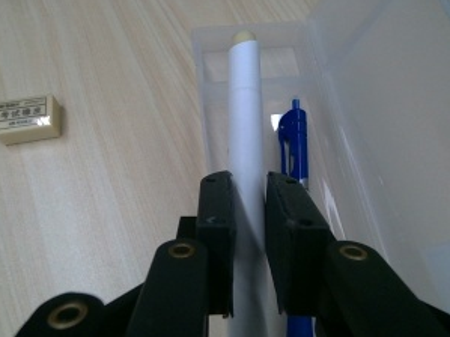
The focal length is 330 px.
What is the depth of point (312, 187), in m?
0.183
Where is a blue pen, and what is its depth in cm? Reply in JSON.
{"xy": [291, 130], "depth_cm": 18.4}
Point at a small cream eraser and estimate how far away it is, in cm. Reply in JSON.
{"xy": [27, 121], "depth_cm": 17.8}
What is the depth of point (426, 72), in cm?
12.8
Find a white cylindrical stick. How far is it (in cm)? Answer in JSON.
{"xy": [247, 324], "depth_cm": 7.9}
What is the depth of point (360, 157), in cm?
16.8
